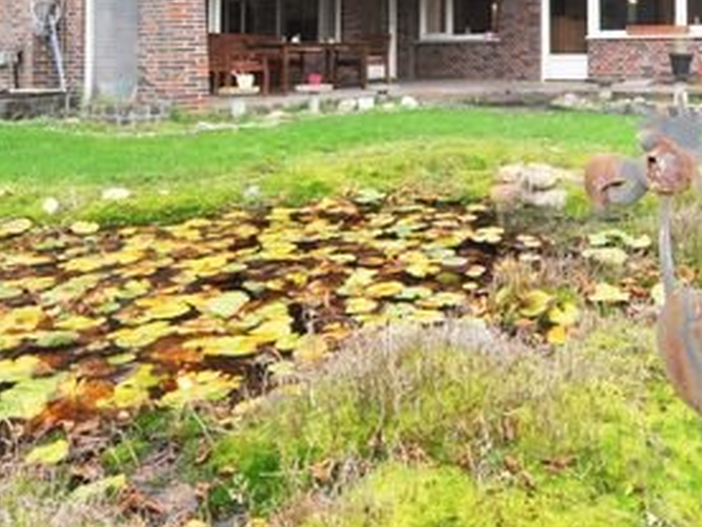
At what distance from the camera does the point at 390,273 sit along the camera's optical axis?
3.63 meters

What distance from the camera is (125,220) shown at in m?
4.81

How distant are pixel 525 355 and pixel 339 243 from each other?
6.17 feet

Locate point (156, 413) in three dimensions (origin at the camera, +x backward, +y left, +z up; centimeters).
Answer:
(-245, 51, -39)

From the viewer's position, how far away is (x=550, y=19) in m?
15.1

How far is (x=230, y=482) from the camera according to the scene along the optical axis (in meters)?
2.09

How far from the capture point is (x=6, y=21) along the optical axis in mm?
13221

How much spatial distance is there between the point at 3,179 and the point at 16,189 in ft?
2.04

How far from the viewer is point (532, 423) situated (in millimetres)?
2059

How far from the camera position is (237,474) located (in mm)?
2104

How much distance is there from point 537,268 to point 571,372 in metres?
1.31

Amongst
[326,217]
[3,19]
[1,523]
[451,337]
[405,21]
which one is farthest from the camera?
[405,21]

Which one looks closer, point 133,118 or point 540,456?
point 540,456

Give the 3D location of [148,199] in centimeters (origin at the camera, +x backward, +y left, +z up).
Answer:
(-503, 111, 37)

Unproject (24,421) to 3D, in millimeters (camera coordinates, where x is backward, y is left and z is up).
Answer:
(-2403, 822, -393)

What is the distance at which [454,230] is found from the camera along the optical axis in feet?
14.1

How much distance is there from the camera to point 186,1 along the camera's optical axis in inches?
410

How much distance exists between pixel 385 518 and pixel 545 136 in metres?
6.86

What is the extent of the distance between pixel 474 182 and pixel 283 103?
6.42m

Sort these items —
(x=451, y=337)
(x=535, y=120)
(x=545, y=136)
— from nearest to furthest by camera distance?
1. (x=451, y=337)
2. (x=545, y=136)
3. (x=535, y=120)

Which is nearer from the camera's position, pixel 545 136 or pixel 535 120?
pixel 545 136

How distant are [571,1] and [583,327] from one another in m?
13.4
